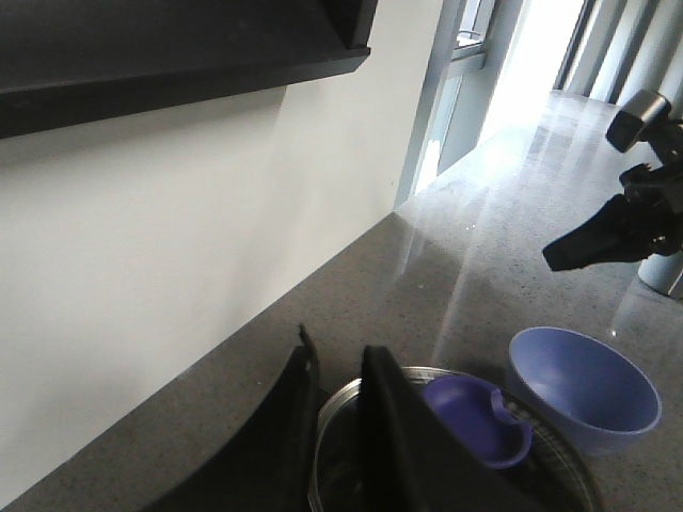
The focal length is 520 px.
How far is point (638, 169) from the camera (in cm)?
46.8
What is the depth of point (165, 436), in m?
0.075
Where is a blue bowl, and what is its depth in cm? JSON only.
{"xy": [574, 379], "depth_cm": 59.4}
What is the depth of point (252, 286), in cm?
58.0
